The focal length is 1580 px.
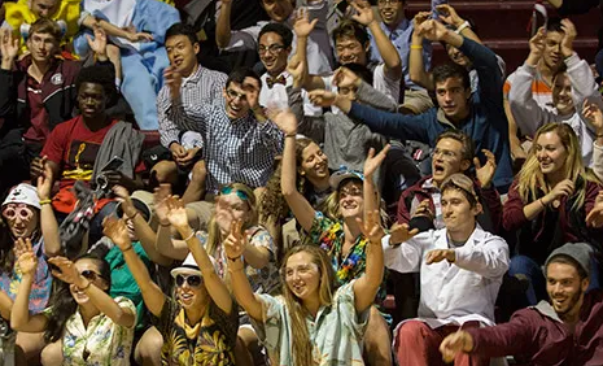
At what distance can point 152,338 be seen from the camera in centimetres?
677

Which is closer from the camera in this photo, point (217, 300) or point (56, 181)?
point (217, 300)

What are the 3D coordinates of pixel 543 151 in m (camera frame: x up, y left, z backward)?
(0.14, -1.10, -7.22)

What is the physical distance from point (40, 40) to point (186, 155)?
1.38 meters

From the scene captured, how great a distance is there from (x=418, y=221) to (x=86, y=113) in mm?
2128

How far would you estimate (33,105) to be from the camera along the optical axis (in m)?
8.77

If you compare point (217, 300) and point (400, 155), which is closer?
point (217, 300)

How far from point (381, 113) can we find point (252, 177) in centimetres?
71

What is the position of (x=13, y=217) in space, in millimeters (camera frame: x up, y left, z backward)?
(-162, 1362, -7415)

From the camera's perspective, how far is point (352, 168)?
7.94 m

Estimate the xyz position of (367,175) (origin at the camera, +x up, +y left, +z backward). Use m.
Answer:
(0.03, -0.27, -6.57)

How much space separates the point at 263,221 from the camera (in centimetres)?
734

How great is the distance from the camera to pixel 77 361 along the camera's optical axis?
22.1 feet

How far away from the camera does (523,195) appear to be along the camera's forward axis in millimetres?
7256

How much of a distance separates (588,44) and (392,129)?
2229 mm

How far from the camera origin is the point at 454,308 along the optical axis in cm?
665

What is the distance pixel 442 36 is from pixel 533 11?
2.23 meters

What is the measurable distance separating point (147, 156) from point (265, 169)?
679 mm

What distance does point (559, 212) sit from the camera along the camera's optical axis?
23.5 ft

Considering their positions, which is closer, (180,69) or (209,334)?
(209,334)

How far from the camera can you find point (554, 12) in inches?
382
